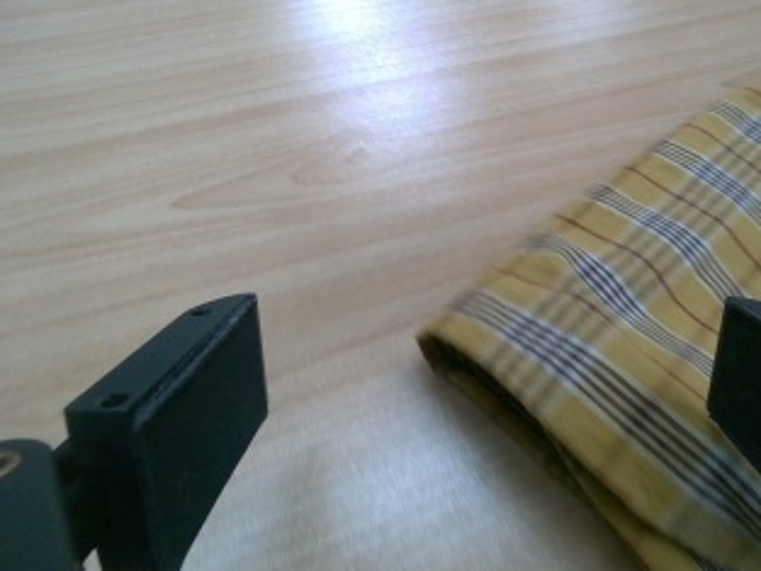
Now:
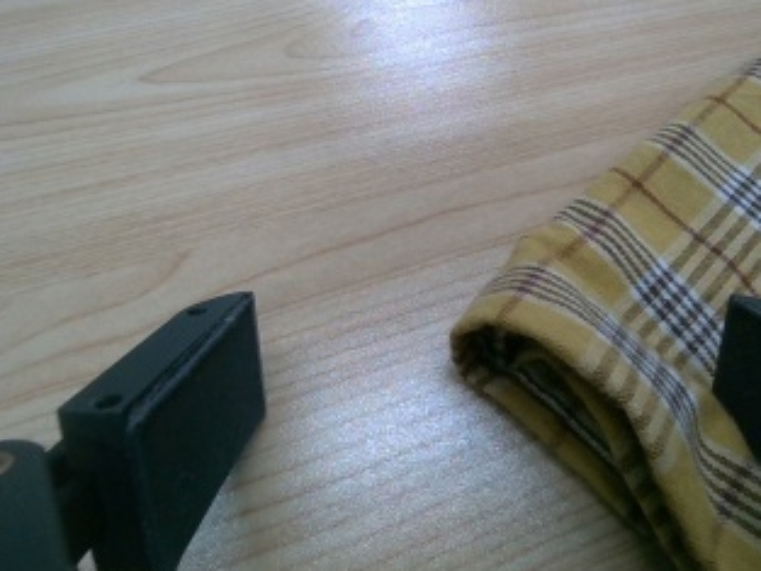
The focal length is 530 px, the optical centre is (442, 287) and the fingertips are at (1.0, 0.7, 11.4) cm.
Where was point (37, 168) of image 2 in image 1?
[90, 286]
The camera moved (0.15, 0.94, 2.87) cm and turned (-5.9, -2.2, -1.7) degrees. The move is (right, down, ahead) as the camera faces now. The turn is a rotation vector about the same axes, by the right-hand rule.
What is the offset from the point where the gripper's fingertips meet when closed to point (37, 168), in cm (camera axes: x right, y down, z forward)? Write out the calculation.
Same point in image 1: (90, 286)
Lens distortion: small
With the camera's turn undone = (90, 286) rotated by (5.9, 2.2, 1.7) degrees = (117, 222)
Parallax in x = 117 − 37 = 80 px
Pixels from centre = 117 − 442 = -325 px
Depth = (focal length × move right − pixels from centre × move ahead) ÷ parallax = (530 × 0.15 − (-325) × 2.87) ÷ 80 = (79.5 − (-932.75)) ÷ 80 = 1012.25 ÷ 80 = 12.7 cm
Right of the camera ≈ -9.9 cm
Down from the camera ≈ -2.9 cm
From the fingertips = (right, down, depth) − fingertips = (-9.9, -2.9, 12.7) − (1.0, 0.7, 11.4) = (-10.9, -3.6, 1.3) cm
If I closed now, would that point be between the fingertips? no
